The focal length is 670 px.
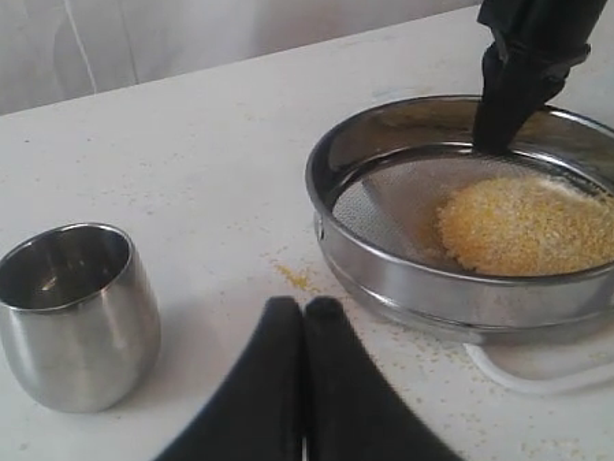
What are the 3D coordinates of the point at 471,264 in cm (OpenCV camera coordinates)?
(9.9, 2.0, 41.2)

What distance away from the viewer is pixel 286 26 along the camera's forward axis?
0.80 metres

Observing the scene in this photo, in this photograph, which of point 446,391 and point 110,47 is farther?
point 110,47

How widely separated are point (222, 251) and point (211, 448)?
378mm

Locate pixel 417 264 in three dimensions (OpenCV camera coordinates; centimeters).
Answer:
(5.6, 1.7, 34.3)

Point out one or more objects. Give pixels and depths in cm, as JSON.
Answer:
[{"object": "cup", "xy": [74, 313], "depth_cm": 30.9}, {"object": "sieve", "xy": [473, 285], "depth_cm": 34.3}]

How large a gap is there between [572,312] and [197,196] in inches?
10.98

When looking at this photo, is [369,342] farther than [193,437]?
Yes

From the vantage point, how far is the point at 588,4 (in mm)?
385

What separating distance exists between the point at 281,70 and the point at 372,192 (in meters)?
0.28

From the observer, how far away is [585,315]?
0.35 m

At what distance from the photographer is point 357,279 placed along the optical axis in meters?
0.38

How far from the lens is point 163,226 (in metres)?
0.48

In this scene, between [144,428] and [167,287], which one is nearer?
[144,428]

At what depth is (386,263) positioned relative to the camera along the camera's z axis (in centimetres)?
35.7

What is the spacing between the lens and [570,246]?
404 mm

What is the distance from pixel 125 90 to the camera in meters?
0.70

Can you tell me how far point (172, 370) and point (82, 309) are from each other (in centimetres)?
7.7
